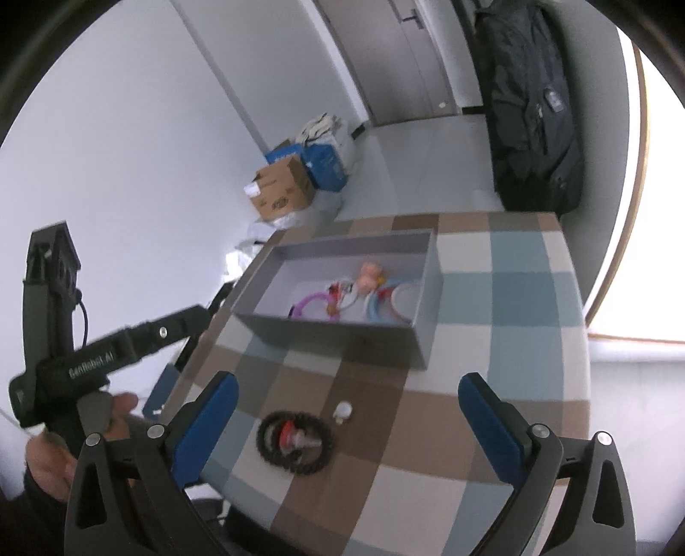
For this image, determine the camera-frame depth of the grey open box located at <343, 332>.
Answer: The camera is 7.5 inches from the grey open box located at <343, 332>.
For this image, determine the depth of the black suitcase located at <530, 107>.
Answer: The camera is 9.4 inches from the black suitcase located at <530, 107>.
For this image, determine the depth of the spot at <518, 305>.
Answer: The camera is 7.8 inches from the spot at <518, 305>.
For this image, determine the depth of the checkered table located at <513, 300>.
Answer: The camera is 8.0 inches from the checkered table located at <513, 300>.
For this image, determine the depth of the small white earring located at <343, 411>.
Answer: The camera is 7.6 inches from the small white earring located at <343, 411>.
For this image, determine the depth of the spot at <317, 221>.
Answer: The camera is 46.0 inches from the spot at <317, 221>.
